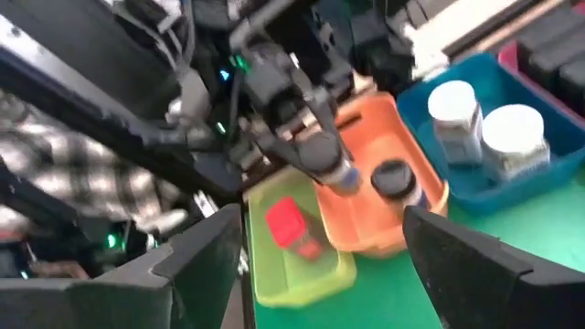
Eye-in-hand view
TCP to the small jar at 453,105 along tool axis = 9 in
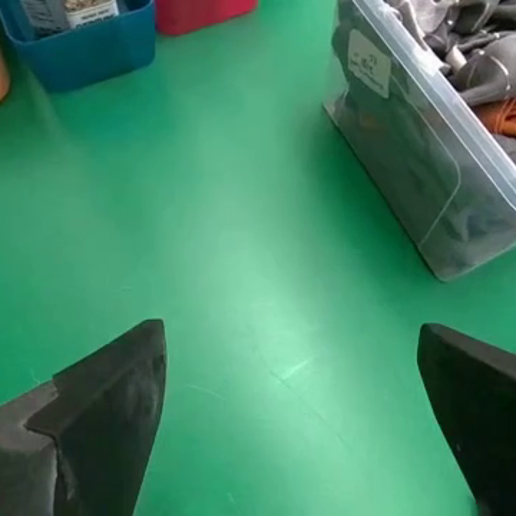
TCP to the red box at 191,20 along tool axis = 16 in
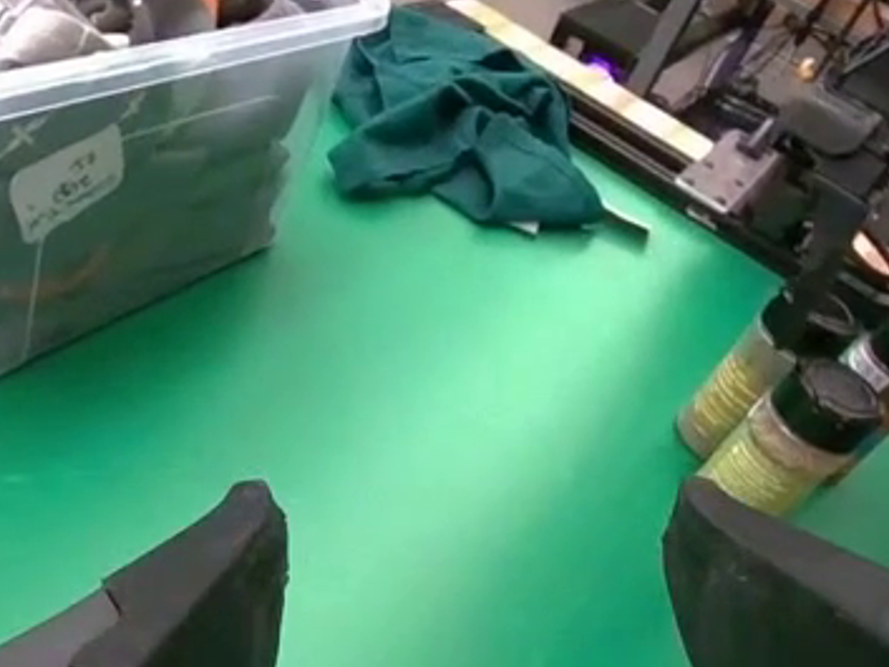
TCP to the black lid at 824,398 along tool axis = 9 in
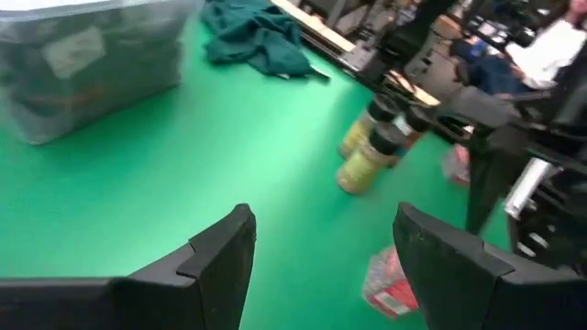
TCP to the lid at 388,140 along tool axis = 10 in
